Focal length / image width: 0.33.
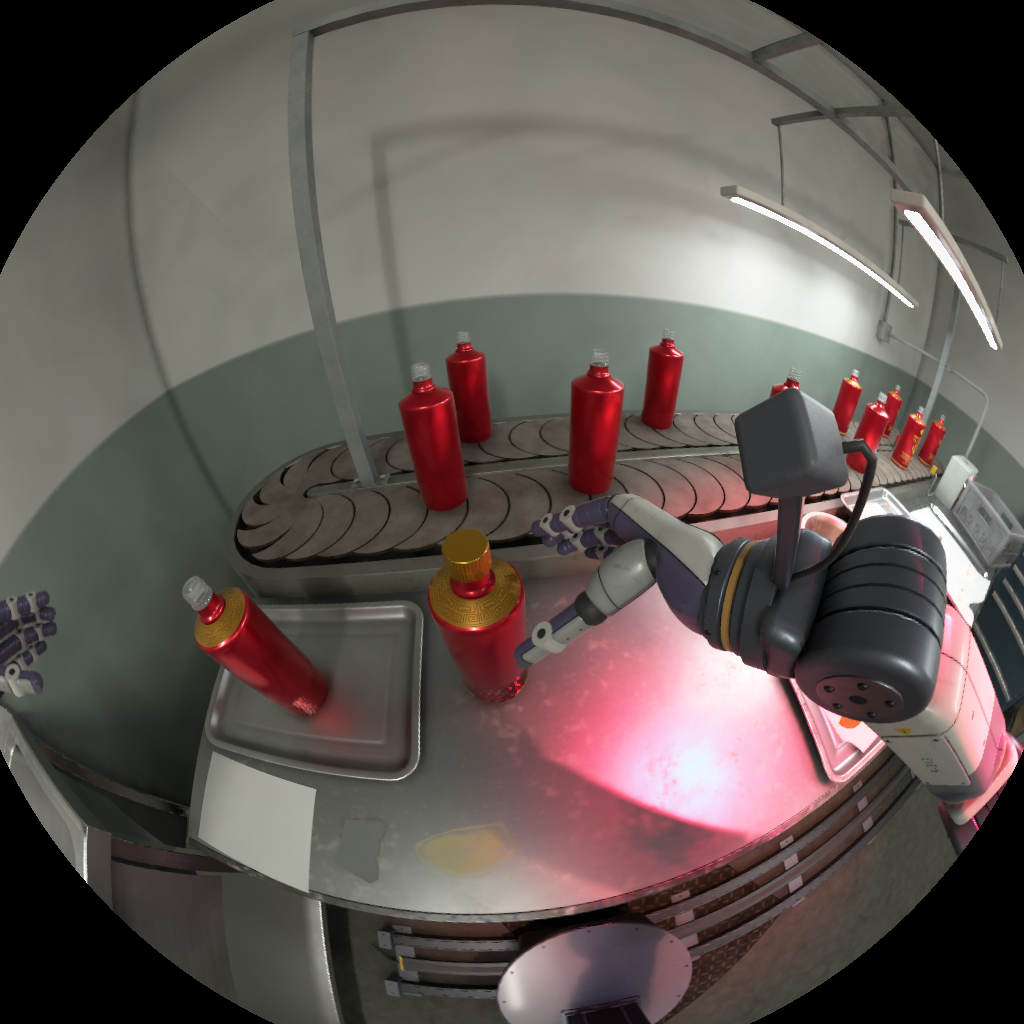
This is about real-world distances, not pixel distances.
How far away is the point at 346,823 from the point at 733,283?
5.065 feet

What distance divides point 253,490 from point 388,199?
83.3 centimetres

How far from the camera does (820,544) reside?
0.108m

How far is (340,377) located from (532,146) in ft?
2.641

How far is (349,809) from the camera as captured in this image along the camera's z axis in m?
0.255

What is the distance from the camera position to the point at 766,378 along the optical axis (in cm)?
101.4

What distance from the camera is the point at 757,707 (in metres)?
0.314

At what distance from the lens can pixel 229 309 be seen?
66.2 centimetres

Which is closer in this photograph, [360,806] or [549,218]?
[360,806]

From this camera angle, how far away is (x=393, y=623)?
0.459 metres

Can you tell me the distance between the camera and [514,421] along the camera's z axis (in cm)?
80.5

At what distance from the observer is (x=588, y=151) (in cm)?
52.5

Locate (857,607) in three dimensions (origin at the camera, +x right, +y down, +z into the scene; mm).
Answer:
(123, 34, 72)

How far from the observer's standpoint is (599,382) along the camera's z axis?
457 millimetres

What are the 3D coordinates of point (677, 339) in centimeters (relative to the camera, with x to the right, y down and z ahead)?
(53.9, -56.2, 92.0)

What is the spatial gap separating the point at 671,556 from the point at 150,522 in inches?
55.75

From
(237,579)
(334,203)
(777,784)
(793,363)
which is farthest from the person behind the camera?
(237,579)

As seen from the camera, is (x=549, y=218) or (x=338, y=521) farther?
(x=549, y=218)

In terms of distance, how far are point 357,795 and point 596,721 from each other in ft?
0.989

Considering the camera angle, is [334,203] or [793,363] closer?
[334,203]

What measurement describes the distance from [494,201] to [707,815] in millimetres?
1246

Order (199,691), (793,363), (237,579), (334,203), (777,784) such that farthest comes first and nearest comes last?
1. (237,579)
2. (793,363)
3. (199,691)
4. (334,203)
5. (777,784)

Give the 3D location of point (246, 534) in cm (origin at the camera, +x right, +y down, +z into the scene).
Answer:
(-53.9, 4.6, 54.4)
